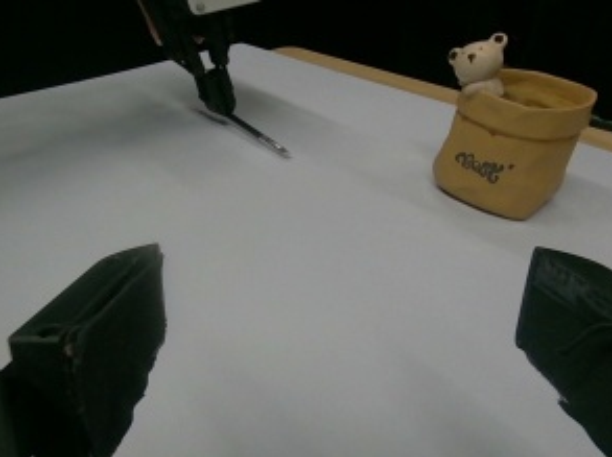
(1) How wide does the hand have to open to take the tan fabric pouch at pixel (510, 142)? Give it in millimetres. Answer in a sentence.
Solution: To grasp the tan fabric pouch at pixel (510, 142), the gripper must open about 74 millimetres.
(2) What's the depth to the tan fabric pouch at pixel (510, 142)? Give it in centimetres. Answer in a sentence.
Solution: Relative to the camera, the tan fabric pouch at pixel (510, 142) sits at a depth of 27.3 centimetres.
